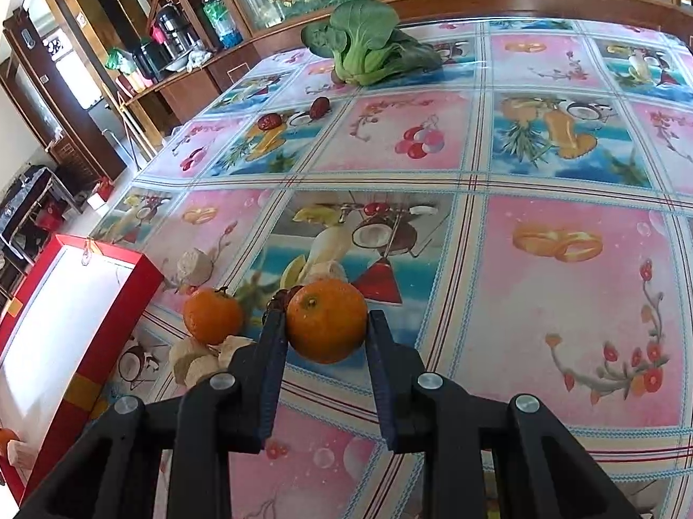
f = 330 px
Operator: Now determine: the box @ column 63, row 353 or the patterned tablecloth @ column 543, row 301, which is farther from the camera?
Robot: The box.
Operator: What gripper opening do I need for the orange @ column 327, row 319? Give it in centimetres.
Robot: About 2.8 cm.
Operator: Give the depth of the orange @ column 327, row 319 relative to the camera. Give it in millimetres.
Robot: About 107 mm.
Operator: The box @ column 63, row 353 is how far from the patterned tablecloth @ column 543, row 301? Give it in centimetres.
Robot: About 37.1 cm.
